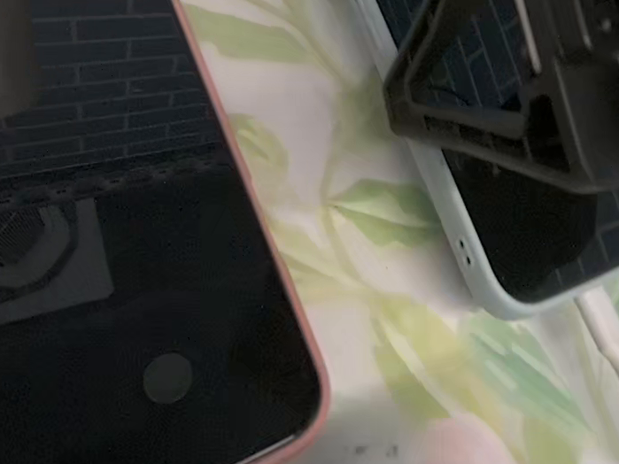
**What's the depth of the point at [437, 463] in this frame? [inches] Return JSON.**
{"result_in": 6.1}

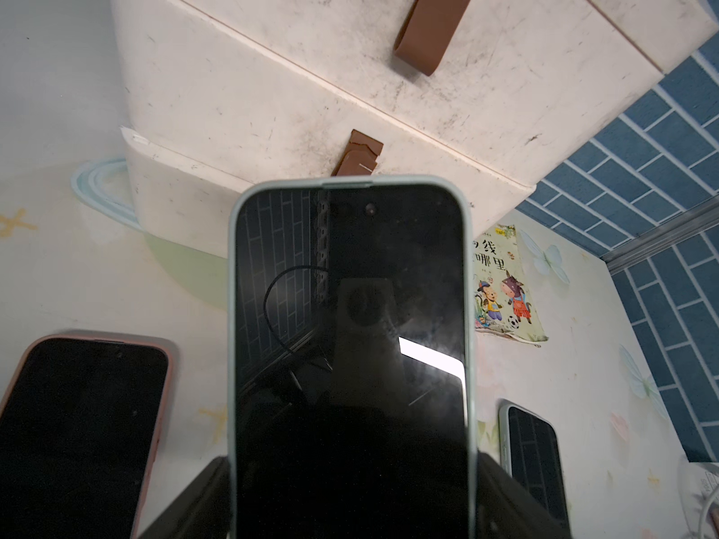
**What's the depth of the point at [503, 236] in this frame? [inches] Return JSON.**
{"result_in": 19.0}

